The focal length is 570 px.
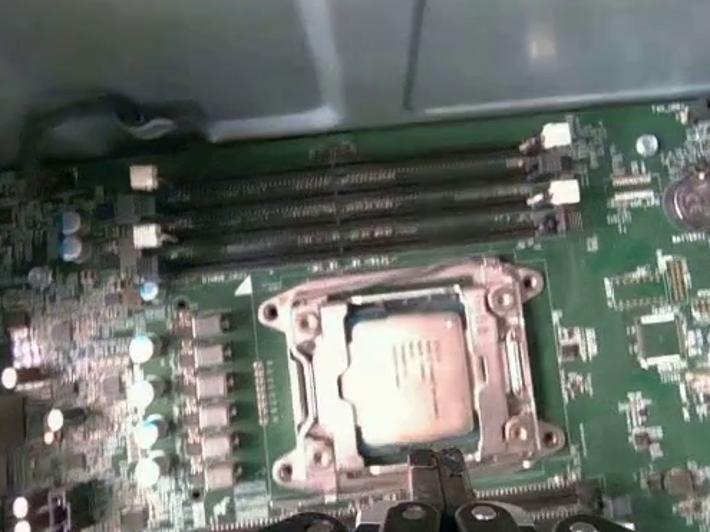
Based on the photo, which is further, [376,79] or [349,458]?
[349,458]

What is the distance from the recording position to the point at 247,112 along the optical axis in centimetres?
19.9

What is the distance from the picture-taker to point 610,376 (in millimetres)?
200

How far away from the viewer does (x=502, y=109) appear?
20.5cm

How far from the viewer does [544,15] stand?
0.138 m

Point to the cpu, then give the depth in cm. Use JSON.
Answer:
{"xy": [410, 379], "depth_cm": 19.6}

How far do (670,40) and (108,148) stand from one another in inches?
7.52

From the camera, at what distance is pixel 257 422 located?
0.672ft

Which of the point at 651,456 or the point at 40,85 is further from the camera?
the point at 651,456

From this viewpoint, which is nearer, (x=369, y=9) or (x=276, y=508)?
(x=369, y=9)

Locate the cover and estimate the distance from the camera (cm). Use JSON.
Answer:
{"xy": [313, 382], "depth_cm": 19.9}

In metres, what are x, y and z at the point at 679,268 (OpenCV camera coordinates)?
(0.121, 0.001, 0.202)

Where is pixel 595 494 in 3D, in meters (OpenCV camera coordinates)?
(0.082, 0.078, 0.189)

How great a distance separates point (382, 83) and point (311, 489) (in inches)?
5.48

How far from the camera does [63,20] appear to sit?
13.3cm

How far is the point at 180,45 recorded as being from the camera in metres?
0.149

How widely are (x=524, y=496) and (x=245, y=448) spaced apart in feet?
0.323

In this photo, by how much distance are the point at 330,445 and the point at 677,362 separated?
0.129 m

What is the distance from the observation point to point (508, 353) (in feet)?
0.646
